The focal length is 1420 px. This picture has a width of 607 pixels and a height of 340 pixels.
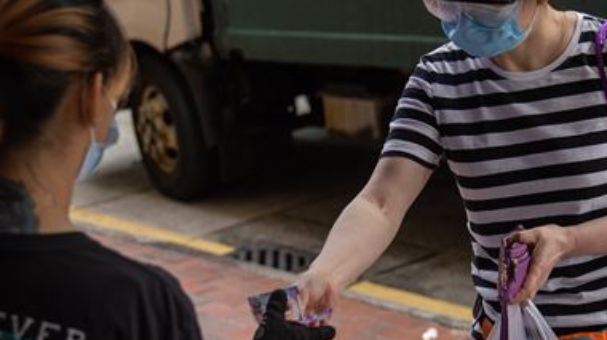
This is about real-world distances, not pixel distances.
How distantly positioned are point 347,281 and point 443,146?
338 millimetres

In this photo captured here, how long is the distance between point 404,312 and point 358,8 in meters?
1.72

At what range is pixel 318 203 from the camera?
8.46 metres

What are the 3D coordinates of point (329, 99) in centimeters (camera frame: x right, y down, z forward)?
(15, -39, 794)

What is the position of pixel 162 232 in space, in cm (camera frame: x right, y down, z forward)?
(-80, 36, 816)

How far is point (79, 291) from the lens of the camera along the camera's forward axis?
5.70ft

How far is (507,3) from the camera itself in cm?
249

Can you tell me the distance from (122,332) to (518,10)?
110 cm

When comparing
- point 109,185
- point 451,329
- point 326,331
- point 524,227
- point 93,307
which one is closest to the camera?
point 93,307

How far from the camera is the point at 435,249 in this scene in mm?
7275

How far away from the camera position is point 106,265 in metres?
1.76

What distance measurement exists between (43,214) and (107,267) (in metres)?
0.11

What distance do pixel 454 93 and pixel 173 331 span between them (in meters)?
1.06

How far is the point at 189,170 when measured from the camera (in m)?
8.53

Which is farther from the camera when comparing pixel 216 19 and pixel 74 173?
pixel 216 19

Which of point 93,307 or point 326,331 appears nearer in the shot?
point 93,307

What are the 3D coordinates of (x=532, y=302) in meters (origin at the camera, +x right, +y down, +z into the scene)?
(0.43, 0.25, 2.62)

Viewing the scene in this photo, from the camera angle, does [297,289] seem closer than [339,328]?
Yes

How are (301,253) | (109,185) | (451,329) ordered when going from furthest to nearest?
1. (109,185)
2. (301,253)
3. (451,329)

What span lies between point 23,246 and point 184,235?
6293 mm

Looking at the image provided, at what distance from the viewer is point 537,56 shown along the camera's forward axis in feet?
8.54

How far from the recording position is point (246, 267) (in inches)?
283

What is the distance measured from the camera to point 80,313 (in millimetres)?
1729
